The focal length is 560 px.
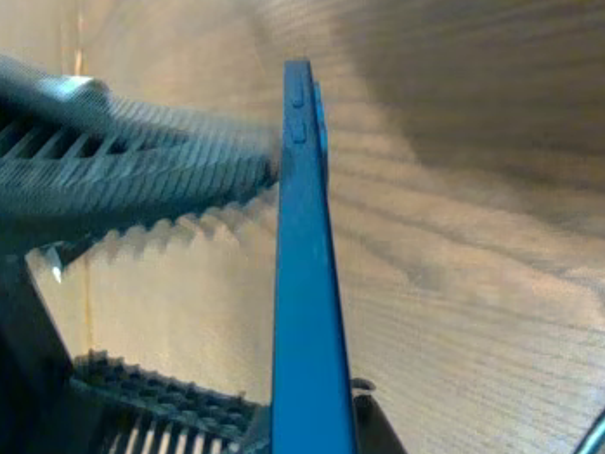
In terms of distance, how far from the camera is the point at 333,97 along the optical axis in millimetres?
264

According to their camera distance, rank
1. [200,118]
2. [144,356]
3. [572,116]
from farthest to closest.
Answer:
[144,356] → [200,118] → [572,116]

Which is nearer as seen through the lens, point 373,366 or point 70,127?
point 70,127

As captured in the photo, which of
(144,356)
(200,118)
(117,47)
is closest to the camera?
(200,118)

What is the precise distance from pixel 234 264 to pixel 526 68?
9.20 inches

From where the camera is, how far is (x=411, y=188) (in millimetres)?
222

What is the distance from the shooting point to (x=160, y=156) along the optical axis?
8.9 centimetres

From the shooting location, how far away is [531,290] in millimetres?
176

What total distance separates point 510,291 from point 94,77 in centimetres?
64.5

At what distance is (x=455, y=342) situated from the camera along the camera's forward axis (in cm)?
20.4

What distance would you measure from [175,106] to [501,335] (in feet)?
1.120

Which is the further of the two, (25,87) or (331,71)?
(331,71)

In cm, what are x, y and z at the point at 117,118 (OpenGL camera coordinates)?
(-3.2, 1.9, -9.8)

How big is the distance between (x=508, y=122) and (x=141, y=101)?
0.423 metres

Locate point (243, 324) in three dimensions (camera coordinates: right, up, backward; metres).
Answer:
(-0.038, -0.063, -0.359)

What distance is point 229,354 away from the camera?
38.0 centimetres

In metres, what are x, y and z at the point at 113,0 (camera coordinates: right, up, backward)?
(-0.202, 0.241, -0.607)

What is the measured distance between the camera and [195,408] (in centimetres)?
14.7

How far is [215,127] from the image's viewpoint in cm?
38.5

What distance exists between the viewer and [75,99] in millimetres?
99

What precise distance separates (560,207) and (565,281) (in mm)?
22

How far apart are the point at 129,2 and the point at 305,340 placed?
55.7 cm
